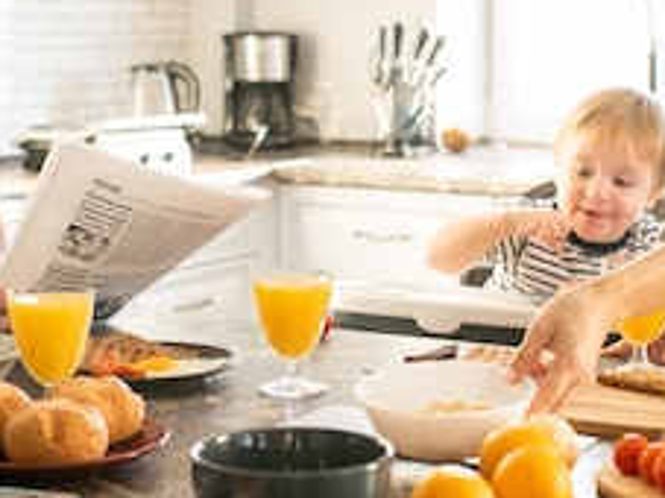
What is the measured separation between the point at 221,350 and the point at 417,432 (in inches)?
21.3

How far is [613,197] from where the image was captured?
10.3ft

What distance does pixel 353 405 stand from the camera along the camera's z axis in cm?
199

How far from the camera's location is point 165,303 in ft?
14.3

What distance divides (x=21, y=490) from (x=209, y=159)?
338 centimetres

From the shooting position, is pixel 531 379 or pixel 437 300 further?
pixel 437 300

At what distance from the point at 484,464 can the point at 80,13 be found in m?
3.69

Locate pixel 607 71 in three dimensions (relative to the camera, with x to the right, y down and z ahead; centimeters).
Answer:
(77, -50, 518)

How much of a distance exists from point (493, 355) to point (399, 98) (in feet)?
9.67

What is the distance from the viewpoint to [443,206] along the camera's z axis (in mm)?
4489

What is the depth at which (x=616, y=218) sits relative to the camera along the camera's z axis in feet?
10.3

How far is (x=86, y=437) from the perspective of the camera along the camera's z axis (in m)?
1.64

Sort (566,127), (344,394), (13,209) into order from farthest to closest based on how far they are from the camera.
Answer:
1. (13,209)
2. (566,127)
3. (344,394)

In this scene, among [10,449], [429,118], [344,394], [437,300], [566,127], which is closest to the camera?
[10,449]

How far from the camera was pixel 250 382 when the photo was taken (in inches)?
83.9

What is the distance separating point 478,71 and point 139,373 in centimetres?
340

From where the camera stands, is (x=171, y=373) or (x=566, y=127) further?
(x=566, y=127)

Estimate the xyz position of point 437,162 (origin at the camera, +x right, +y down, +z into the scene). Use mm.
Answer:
(276, -227, 4844)

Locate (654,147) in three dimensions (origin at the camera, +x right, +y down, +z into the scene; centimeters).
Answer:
(54, -17, 312)

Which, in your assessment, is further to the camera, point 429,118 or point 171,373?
point 429,118

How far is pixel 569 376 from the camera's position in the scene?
1.74 m

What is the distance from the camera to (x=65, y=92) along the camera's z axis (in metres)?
5.04

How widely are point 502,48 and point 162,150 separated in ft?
4.27
